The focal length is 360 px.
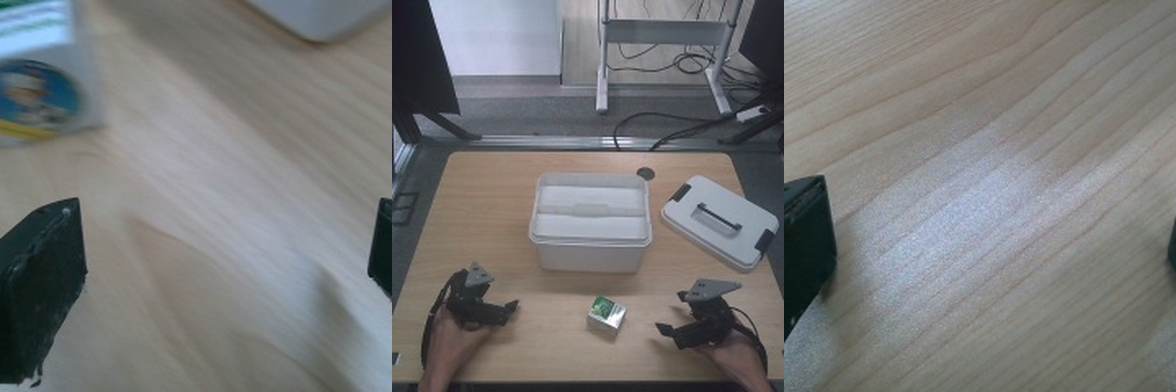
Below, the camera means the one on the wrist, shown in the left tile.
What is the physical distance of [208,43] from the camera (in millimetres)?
178

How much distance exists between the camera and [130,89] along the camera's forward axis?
0.551 feet

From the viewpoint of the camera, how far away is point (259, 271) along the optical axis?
4.92 inches

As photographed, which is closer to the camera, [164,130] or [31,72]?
[31,72]

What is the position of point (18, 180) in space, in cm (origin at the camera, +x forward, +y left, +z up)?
(14.9, 7.5, 0.7)

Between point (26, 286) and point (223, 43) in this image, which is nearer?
point (26, 286)

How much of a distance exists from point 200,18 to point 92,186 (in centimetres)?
10.9

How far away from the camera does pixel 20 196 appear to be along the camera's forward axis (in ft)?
0.478

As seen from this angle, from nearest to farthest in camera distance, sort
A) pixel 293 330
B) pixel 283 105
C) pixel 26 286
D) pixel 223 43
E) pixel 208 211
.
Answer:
pixel 26 286, pixel 293 330, pixel 208 211, pixel 283 105, pixel 223 43

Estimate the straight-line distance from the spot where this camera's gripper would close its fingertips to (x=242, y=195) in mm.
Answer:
29

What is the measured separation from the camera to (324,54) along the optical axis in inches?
6.67

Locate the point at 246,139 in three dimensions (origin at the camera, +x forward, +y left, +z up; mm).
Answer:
(150, -21, 24)

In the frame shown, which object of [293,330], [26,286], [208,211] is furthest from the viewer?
[208,211]

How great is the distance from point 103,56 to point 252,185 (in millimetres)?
104

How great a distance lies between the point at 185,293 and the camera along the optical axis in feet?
0.405

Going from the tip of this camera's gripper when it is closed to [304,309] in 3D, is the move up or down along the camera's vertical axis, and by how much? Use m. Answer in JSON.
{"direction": "down", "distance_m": 0.032}

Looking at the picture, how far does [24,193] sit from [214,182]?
79 mm

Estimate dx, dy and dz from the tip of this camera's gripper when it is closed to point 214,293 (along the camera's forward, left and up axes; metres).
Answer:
(0.010, 0.002, -0.027)

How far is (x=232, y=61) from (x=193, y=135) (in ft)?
0.154

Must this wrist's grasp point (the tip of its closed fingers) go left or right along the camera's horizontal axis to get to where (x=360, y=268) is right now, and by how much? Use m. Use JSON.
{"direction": "right", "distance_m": 0.048}

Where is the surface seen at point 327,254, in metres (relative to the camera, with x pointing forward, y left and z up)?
(0.126, -0.047, -0.021)

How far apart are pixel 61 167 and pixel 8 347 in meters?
0.099

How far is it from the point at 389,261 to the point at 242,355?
55 millimetres

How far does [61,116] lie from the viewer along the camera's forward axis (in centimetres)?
15.2

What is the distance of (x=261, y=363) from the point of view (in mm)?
112

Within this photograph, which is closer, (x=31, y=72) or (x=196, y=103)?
(x=31, y=72)

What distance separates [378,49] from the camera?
16.9 centimetres
